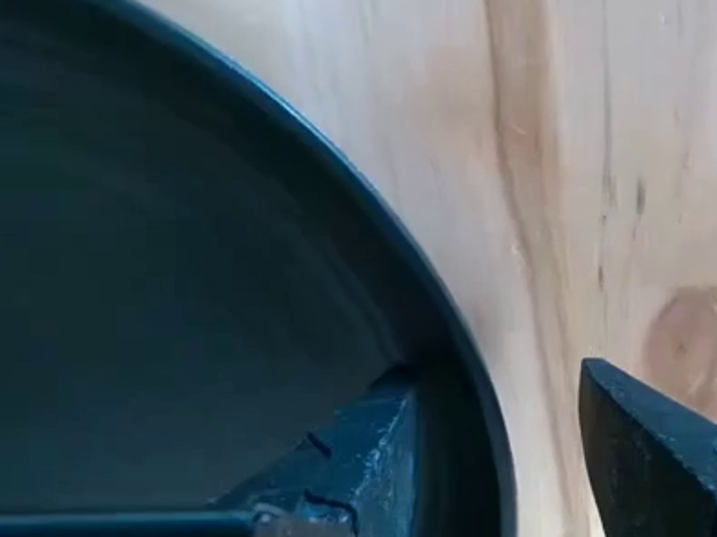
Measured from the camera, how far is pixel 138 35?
105mm

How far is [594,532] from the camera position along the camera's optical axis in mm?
130

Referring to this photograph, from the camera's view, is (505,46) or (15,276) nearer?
(505,46)

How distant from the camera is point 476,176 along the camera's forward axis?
0.107 meters

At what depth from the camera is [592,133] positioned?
101 millimetres

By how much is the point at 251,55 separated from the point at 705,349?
0.104 metres

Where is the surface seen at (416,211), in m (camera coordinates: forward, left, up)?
(0.111, -0.011, 0.011)

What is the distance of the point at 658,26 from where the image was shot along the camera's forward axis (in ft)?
0.308

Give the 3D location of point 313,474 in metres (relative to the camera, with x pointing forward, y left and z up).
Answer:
(0.065, 0.005, -0.022)

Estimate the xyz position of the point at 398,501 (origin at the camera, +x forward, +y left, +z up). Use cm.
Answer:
(8.0, -0.6, -3.2)

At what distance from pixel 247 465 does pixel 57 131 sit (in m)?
0.074

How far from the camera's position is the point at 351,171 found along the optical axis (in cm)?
10.8

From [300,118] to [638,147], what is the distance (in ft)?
0.199

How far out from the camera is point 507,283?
0.371 ft

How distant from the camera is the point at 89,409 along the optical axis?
13.0 cm

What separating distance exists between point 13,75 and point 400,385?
0.084 meters

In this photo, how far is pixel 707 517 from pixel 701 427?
1.7 centimetres

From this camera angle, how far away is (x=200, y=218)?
0.374ft

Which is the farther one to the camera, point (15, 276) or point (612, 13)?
point (15, 276)

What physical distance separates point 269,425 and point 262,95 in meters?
0.066
